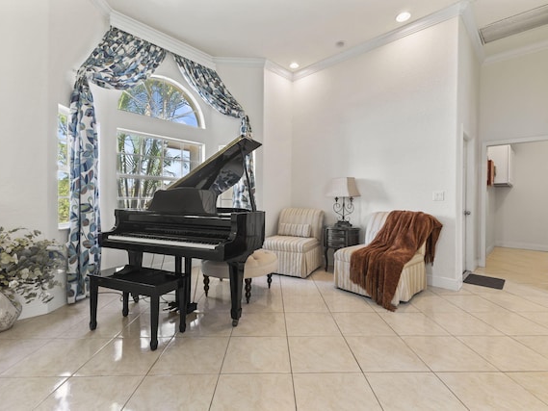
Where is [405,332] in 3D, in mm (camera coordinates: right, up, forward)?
(1106, -1063, 2299)

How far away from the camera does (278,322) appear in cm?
251

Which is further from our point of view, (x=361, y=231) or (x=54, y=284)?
(x=361, y=231)

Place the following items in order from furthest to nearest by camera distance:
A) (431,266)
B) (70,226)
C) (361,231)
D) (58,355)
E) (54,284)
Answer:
(361,231)
(431,266)
(70,226)
(54,284)
(58,355)

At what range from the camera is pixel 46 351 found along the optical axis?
6.67 ft

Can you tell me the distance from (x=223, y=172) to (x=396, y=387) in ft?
7.50

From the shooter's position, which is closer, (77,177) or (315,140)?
(77,177)

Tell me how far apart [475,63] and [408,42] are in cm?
132

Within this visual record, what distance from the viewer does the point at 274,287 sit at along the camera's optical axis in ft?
11.6

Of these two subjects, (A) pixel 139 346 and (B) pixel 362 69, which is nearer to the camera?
(A) pixel 139 346

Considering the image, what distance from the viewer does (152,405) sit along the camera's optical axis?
1505 mm

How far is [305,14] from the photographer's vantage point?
340 centimetres

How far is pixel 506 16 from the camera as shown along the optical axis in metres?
3.45

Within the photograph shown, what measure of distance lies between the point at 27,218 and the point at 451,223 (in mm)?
4495

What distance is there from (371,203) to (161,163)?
10.3ft

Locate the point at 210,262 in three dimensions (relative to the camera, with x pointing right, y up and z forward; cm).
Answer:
(-65, -59, 289)

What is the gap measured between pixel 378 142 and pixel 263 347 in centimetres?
319

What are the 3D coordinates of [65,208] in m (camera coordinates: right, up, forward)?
(-2.32, -0.03, 3.14)

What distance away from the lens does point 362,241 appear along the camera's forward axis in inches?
165

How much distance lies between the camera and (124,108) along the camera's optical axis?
377 cm

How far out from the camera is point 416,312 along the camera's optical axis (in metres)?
2.72

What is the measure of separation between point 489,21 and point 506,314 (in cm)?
360

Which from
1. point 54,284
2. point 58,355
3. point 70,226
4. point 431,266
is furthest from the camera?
point 431,266
